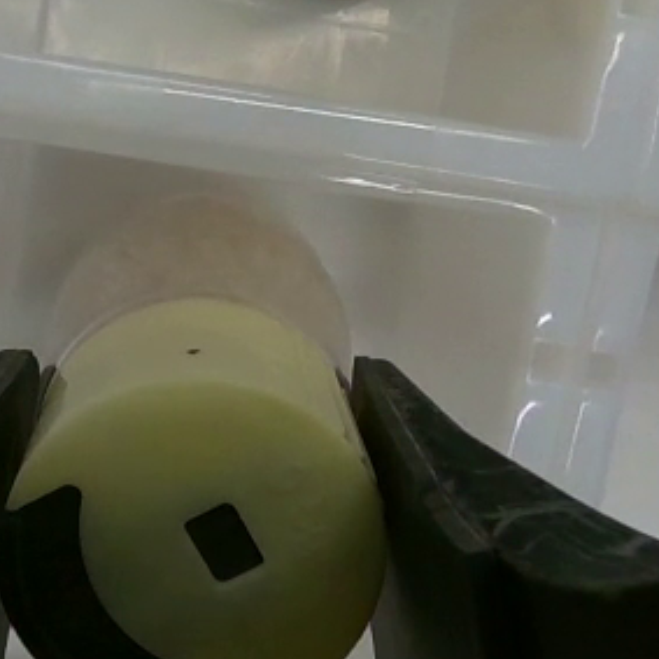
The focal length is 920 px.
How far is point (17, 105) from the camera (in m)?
0.145
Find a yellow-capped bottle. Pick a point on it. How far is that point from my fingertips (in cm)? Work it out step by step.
Where the fingertips would meet: pixel (196, 377), depth: about 14.9 cm
Yellow-capped bottle: pixel (201, 522), depth: about 10.4 cm
Forward = object depth - fingertip depth = 10.4 - 14.9 = -4.5 cm
Right of the fingertips: about 0.2 cm
Down from the fingertips: about 1.1 cm
Distance = sqrt(forward^2 + right^2 + down^2) = sqrt((-4.5)^2 + 0.2^2 + 1.1^2) = 4.6 cm
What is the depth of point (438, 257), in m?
0.208
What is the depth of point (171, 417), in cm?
10.2
